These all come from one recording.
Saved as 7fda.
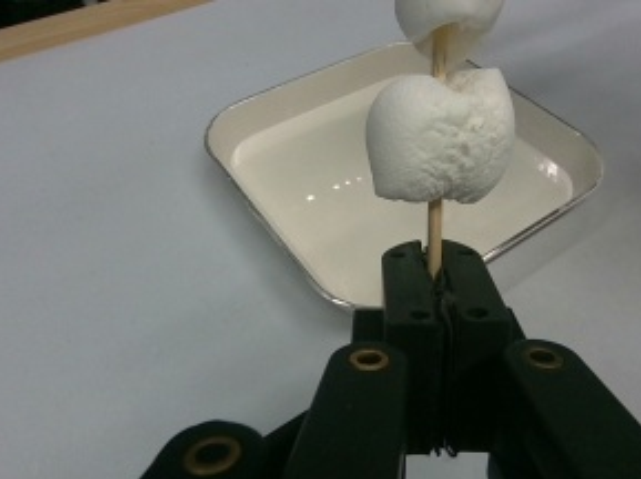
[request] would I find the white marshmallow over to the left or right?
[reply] right
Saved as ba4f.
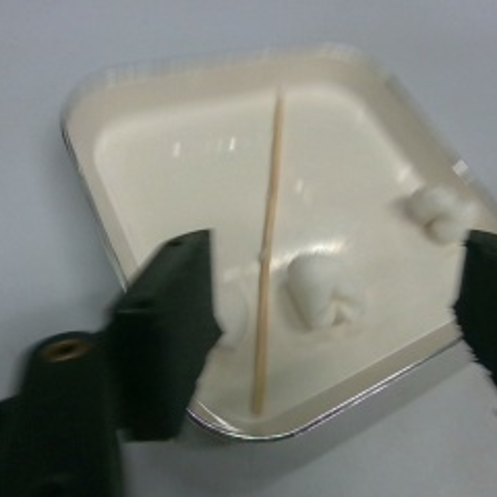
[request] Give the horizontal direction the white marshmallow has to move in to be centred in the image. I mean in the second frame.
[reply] left
